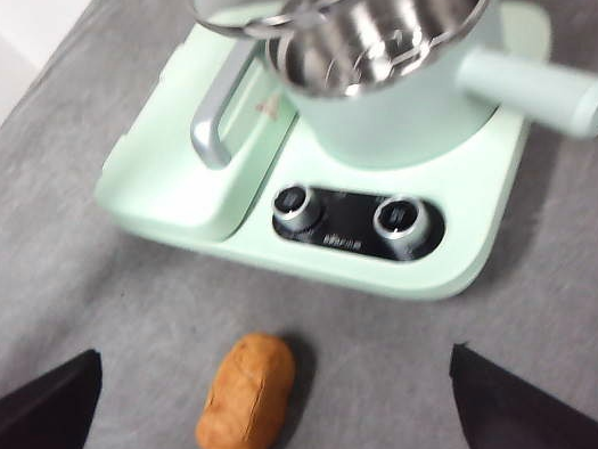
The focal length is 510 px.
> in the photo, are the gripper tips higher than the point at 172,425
yes
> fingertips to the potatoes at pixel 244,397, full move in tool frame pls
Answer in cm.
2.2 centimetres left, then 15.3 centimetres down, then 18.3 centimetres forward
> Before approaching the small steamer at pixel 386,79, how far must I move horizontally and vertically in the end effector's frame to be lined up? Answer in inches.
2.5 inches right, then 2.0 inches up
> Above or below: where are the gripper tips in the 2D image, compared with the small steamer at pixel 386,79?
below
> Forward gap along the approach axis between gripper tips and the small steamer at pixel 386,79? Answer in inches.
8.3 inches
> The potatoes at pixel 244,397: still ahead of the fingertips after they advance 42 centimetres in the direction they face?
no
